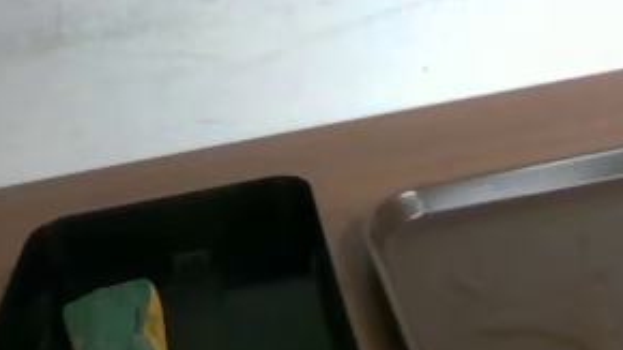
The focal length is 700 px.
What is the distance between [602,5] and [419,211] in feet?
0.897

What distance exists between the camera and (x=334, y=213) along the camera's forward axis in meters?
0.488

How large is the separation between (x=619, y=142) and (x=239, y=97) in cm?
29.5

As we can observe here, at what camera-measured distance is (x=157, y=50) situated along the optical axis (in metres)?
0.581

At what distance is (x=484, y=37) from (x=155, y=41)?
0.897 feet

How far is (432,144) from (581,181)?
11.9 cm

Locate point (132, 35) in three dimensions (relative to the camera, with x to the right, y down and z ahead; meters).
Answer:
(-0.149, -0.115, 0.573)

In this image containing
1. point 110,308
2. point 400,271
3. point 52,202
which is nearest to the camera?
point 110,308

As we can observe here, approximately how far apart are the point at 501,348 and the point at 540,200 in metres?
0.146

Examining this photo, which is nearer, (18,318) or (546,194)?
(18,318)

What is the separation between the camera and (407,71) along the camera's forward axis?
61.5 cm

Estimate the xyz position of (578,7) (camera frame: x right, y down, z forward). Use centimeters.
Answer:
(21.7, -13.6, 61.1)

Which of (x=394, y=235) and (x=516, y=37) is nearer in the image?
(x=394, y=235)

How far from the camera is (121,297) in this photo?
0.370 m

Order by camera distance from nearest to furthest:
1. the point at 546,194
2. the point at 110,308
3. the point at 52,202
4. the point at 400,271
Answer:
1. the point at 110,308
2. the point at 400,271
3. the point at 546,194
4. the point at 52,202

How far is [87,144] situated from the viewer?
60.6 centimetres

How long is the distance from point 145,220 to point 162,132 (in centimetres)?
18.0

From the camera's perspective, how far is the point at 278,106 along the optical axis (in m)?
0.613

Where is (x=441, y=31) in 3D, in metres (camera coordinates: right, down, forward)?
(0.105, -0.118, 0.604)

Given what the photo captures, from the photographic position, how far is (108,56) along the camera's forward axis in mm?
577

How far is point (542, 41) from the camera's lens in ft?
2.033

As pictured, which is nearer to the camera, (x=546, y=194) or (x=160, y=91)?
(x=546, y=194)

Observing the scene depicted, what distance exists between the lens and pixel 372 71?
611 millimetres
